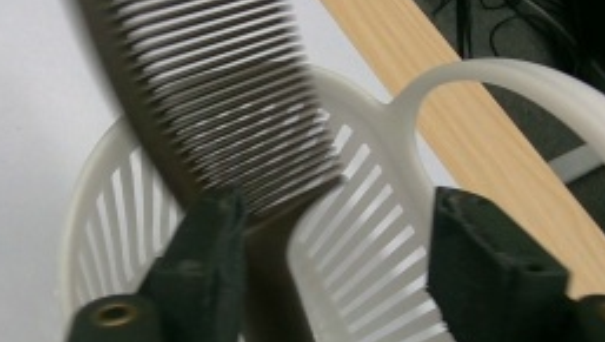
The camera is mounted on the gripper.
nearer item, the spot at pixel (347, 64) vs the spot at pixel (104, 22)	The spot at pixel (104, 22)
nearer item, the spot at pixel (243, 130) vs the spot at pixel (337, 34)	The spot at pixel (243, 130)
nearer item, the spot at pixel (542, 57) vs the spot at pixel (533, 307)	The spot at pixel (533, 307)
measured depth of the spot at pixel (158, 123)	11 cm
